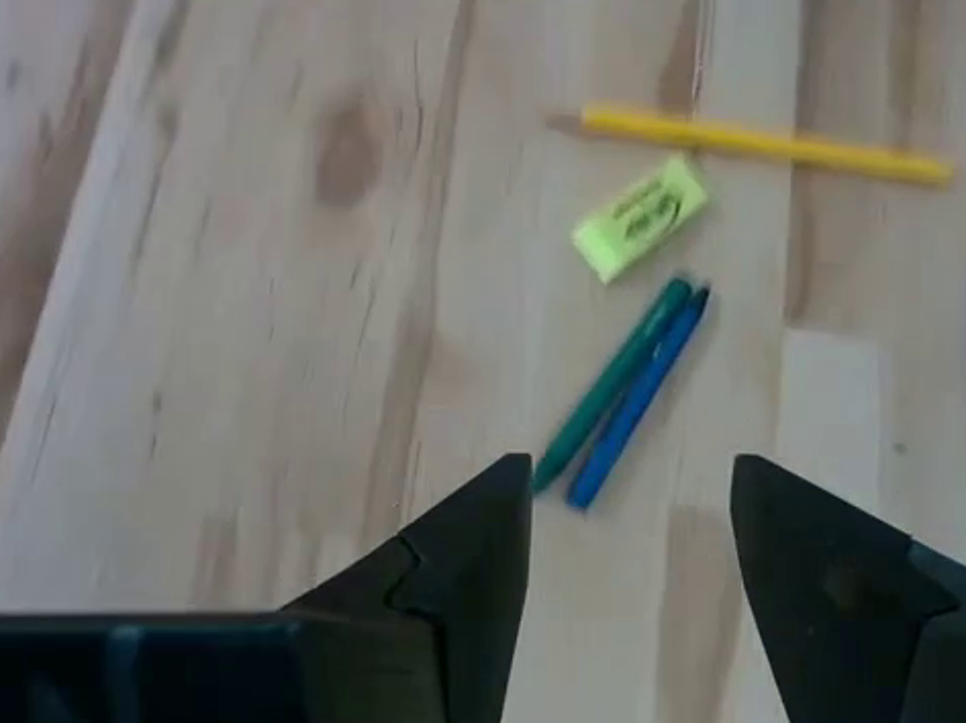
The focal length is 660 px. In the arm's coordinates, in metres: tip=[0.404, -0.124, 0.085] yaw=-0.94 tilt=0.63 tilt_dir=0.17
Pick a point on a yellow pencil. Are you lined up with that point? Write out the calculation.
Yellow pencil: pixel (766, 139)
Going straight down, the gripper lands at: (518, 500)
Error right in the picture ≈ 0.089 m
Error up in the picture ≈ 0.131 m
Picture right, in the arm's axes = (cos(yaw), sin(yaw)) = (cos(-0.94), sin(-0.94)) = (0.590, -0.808)
Picture up, in the arm's axes = (-sin(yaw), cos(yaw)) = (0.808, 0.590)
Move = error right · picture right + error up · picture up = 0.089 · (0.590, -0.808) + 0.131 · (0.808, 0.590) = (0.158, 0.005) m
Goal = tip + move = (0.404, -0.124) + (0.158, 0.005) = (0.562, -0.119) m
Length of the move = √(0.158² + 0.005²) = 0.158 m
Lined up (within 0.02 m)? 0.158 ≥ 0.02, so no
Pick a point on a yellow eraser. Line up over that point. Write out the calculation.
Yellow eraser: pixel (640, 219)
Going straight down, the gripper lands at: (518, 500)
Error right in the picture ≈ 0.038 m
Error up in the picture ≈ 0.092 m
Picture right, in the arm's axes = (cos(yaw), sin(yaw)) = (cos(-0.94), sin(-0.94)) = (0.590, -0.808)
Picture up, in the arm's axes = (-sin(yaw), cos(yaw)) = (0.808, 0.590)
Move = error right · picture right + error up · picture up = 0.038 · (0.590, -0.808) + 0.092 · (0.808, 0.590) = (0.097, 0.024) m
Goal = tip + move = (0.404, -0.124) + (0.097, 0.024) = (0.501, -0.100) m
Length of the move = √(0.097² + 0.024²) = 0.100 m
Lined up already (within 0.02 m)? 0.100 ≥ 0.02, so no
